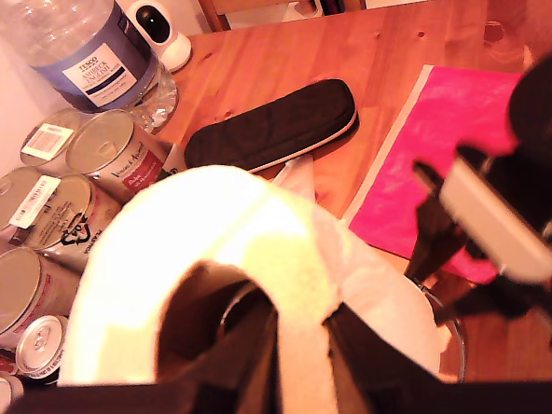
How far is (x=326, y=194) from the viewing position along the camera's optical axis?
1.676ft

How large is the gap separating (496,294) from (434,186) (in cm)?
9.1

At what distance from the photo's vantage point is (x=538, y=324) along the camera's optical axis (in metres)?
0.355

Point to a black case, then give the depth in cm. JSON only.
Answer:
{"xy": [271, 124], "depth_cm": 54.8}

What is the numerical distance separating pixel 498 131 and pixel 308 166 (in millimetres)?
221

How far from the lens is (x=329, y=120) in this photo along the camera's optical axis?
517 mm

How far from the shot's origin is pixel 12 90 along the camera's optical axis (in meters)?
0.621

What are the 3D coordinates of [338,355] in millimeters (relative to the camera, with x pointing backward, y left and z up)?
(-100, -15, -35)

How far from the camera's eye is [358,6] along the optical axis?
29.75 inches

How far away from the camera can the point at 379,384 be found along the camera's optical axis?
7.5cm

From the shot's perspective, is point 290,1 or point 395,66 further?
point 290,1

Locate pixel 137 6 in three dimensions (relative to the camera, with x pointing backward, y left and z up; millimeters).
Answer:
(-707, 228, 331)

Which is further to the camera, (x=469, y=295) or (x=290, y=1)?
(x=290, y=1)

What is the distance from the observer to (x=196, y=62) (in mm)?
776

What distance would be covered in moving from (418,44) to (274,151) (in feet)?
0.842

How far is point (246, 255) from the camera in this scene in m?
0.108

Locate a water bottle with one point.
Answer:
(75,36)

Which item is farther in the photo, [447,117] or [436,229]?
[447,117]

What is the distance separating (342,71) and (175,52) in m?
0.322
